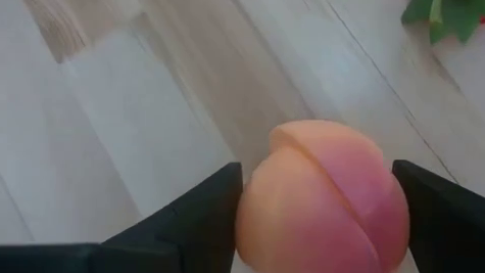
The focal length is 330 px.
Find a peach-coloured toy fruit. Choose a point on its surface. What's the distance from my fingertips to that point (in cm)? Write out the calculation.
Where the fingertips would meet: at (318, 173), depth ≈ 10.9 cm
Peach-coloured toy fruit: at (322, 228), depth ≈ 7.7 cm
Forward = object depth - fingertip depth = 7.7 - 10.9 = -3.2 cm
Right of the fingertips ≈ -0.2 cm
Down from the fingertips ≈ 0.7 cm
Straight-line distance = sqrt(forward^2 + right^2 + down^2) = sqrt((-3.2)^2 + (-0.2)^2 + 0.7^2) = 3.3 cm
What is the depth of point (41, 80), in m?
0.142
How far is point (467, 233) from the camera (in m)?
0.068
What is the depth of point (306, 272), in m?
0.076
